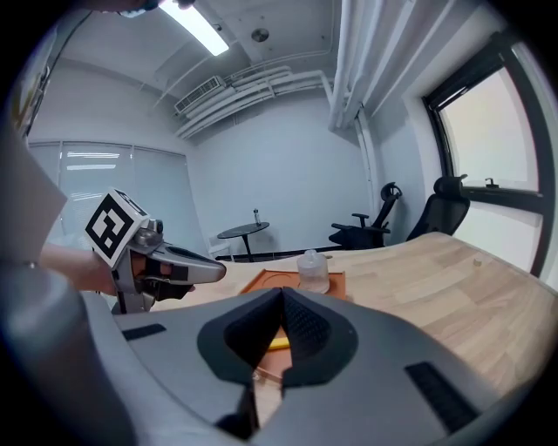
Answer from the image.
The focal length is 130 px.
Input: How far back from the lens is pixel (398, 165), in centimeters? No need to be exact. Say it as you would aloud.
Output: one hundred five centimetres
Input: Camera distance of pixel (397, 246), in centimeters? No need to be exact. Say it as you would aloud.
Output: forty-seven centimetres
Input: Range to pixel (196, 171), in centimeters? No need to be exact. Say it as you would aloud.
Output: two hundred thirty-seven centimetres
